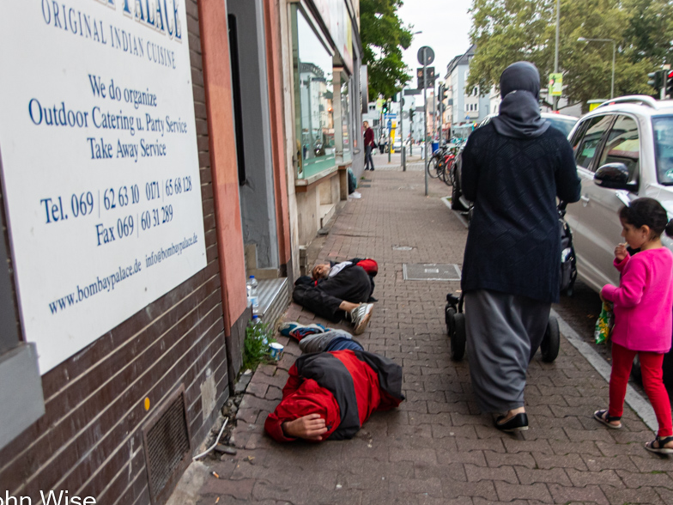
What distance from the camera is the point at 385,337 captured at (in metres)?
5.33

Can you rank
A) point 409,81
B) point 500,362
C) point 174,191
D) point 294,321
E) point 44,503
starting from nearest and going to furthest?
point 44,503 → point 174,191 → point 500,362 → point 294,321 → point 409,81

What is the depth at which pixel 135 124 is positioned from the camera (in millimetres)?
2583

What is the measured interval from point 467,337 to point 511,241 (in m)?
0.68

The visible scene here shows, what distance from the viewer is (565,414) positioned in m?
3.81

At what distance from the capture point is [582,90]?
50.6m

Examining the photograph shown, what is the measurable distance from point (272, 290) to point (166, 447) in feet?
8.26

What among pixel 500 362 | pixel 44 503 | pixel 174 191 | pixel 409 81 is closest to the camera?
pixel 44 503

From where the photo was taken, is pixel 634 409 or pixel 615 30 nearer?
pixel 634 409

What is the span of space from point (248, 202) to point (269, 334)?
143 centimetres

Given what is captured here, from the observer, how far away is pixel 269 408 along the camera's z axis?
384 centimetres

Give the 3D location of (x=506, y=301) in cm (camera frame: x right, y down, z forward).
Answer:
(101, 29, 362)

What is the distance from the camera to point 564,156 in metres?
3.47

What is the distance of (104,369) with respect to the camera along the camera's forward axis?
7.70 feet

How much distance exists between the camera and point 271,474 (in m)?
3.16

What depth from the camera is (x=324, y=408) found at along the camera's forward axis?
336cm

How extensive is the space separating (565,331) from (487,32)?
5003cm

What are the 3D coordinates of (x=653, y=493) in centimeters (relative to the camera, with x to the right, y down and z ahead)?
(155, 118, 295)

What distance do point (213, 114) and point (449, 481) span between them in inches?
95.7

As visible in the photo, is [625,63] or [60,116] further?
[625,63]

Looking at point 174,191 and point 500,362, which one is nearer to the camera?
point 174,191

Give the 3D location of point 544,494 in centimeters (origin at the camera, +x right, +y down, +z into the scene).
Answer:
(102, 118, 297)

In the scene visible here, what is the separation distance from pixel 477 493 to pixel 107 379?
182 cm
